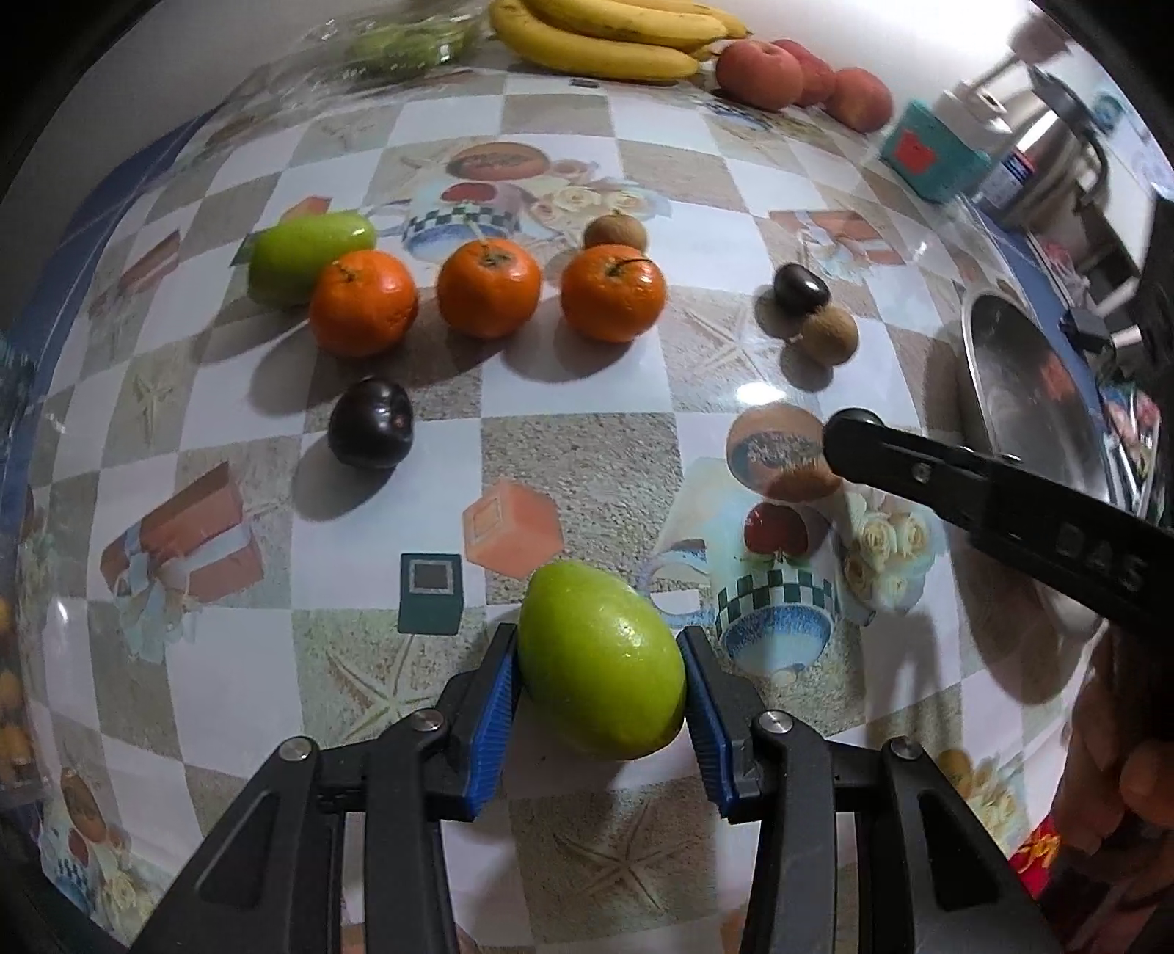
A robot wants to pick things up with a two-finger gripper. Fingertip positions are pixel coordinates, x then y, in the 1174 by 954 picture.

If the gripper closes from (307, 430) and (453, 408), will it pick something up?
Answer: Yes

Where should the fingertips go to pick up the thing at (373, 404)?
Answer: [[319, 484], [437, 384]]

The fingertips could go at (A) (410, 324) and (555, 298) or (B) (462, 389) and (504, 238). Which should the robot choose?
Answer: B

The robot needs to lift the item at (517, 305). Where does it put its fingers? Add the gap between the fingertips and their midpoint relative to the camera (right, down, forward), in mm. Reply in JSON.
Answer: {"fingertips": [[469, 396], [514, 236]], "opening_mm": 77, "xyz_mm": [-37, -76, 146]}

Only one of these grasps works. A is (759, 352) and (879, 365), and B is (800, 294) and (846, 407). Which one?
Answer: A

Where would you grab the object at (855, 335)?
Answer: [[776, 323], [861, 366]]

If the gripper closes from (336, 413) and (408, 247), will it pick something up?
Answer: Yes

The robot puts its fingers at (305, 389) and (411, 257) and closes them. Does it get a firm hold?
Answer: Yes

